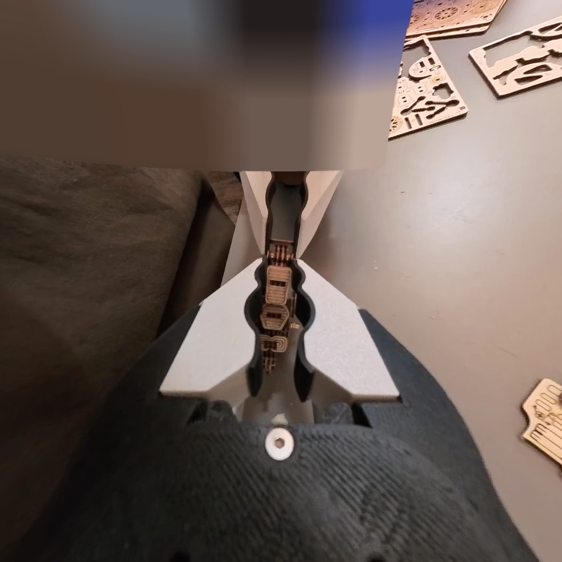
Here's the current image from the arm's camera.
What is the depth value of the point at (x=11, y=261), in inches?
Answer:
4.7 inches
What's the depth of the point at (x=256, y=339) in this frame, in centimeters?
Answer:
7.9 centimeters
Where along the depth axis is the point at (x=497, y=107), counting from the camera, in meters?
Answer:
0.218 meters
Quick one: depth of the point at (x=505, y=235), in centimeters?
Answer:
16.9 centimeters
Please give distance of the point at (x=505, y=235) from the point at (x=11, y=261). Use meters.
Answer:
0.304 meters
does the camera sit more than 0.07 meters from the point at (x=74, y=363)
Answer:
yes
